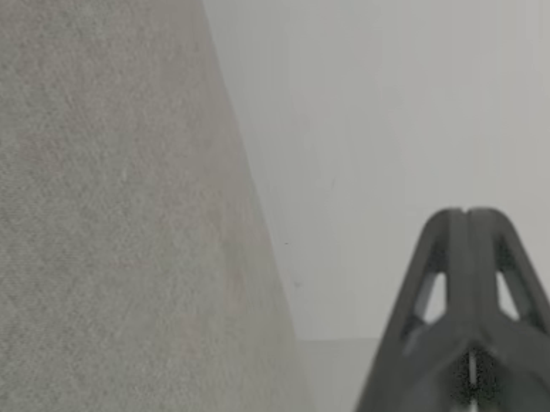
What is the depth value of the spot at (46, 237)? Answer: about 239 millimeters
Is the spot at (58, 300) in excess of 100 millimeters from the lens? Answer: yes
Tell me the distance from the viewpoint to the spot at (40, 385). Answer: about 241 millimeters
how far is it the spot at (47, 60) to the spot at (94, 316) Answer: about 87 millimeters
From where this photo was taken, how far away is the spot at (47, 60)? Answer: about 237 millimeters
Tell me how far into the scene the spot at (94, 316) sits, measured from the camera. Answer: about 263 millimeters
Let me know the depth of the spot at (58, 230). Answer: about 245 millimeters
